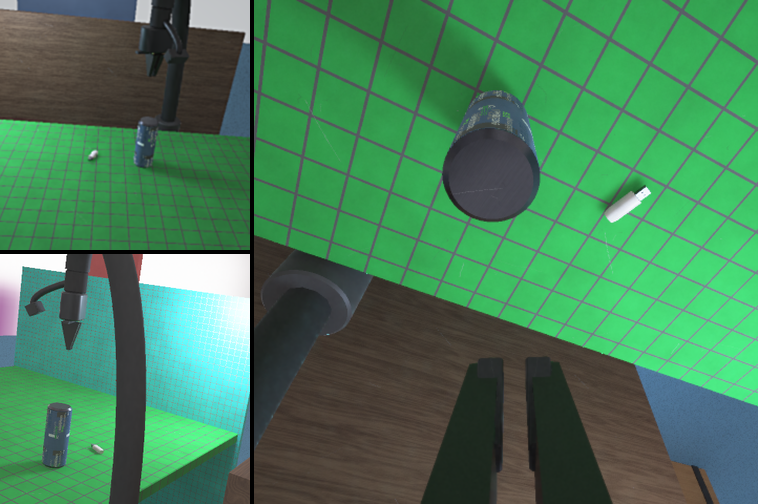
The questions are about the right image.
Prompt: How much distance lies between the plug at 625,203 and the spot at 549,352, point to point in millimetres? Roughly is fine.
Response: 631 millimetres.

Prompt: distance the spot at 732,78 and the can at 492,160
Report lengths in millimetres. Roughly is fine.
Response: 234 millimetres.

Prompt: distance camera the spot at 472,296
Report lengths in millimetres. Roughly is fine.
Response: 407 millimetres.

Prompt: I want to know how far the can at 492,160 is from the camera. Report lengths in millimetres. Roughly is fine.
Response: 188 millimetres.

Prompt: is the plug at 625,203 nearer to camera compared to the spot at 549,352
Response: Yep.

Prompt: What's the camera's distance to the spot at 732,78 in millimetres? Roughly is fine.
Response: 287 millimetres.

Prompt: is the spot at 602,178 nearer to camera compared to the spot at 380,48
Response: Nope.

